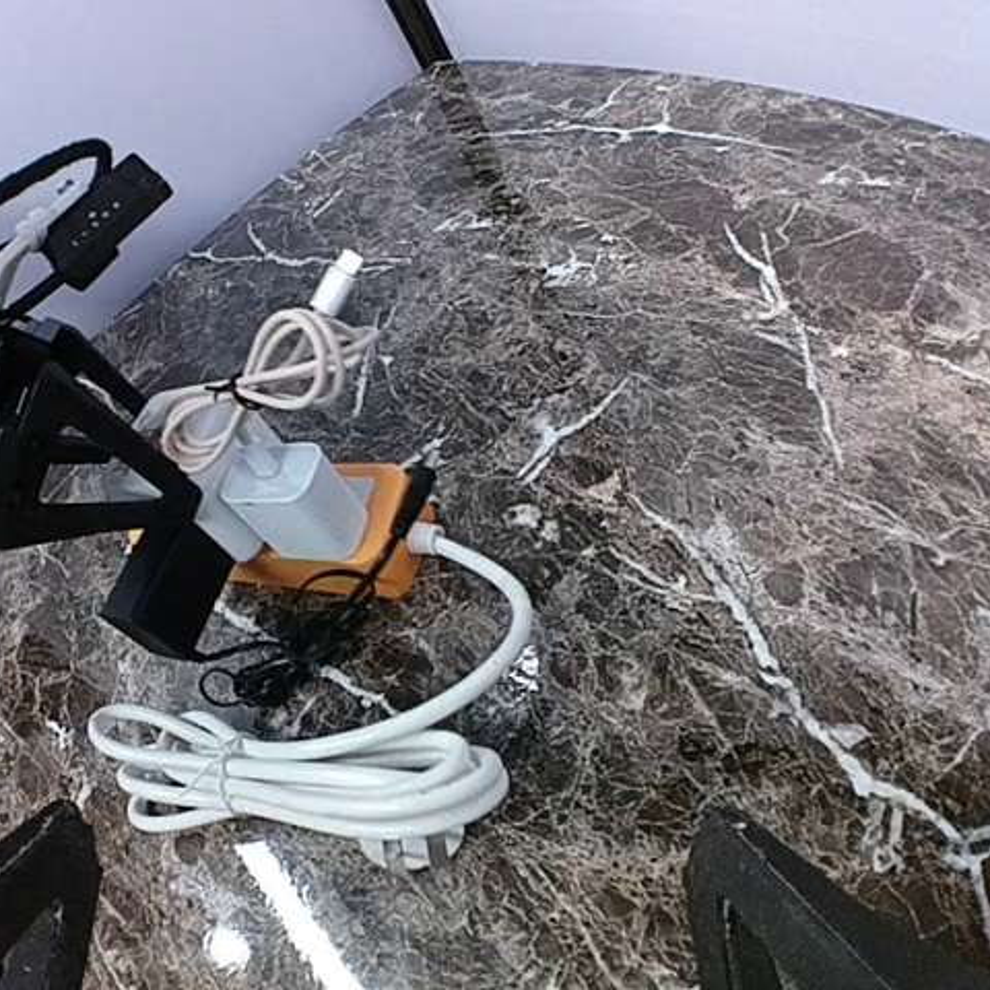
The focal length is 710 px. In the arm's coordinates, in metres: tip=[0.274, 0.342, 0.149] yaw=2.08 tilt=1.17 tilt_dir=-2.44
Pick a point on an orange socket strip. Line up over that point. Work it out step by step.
Orange socket strip: at (269, 568)
Where the gripper would land: (581, 912)
Gap right in the image ≈ -0.106 m
Gap up in the image ≈ 0.143 m
Image right, in the arm's axes = (cos(yaw), sin(yaw)) = (cos(2.08), sin(2.08)) = (-0.487, 0.873)
Image up, in the arm's axes = (-sin(yaw), cos(yaw)) = (-0.873, -0.487)
Move = gap right × image right + gap up × image up = -0.106 × (-0.487, 0.873) + 0.143 × (-0.873, -0.487) = (-0.073, -0.162) m
Target = tip + move = (0.274, 0.342) + (-0.073, -0.162) = (0.201, 0.180) m
Distance to move = √((-0.073)² + (-0.162)²) = 0.178 m
Lined up to begin with (within 0.02 m)? 0.178 ≥ 0.02, so no
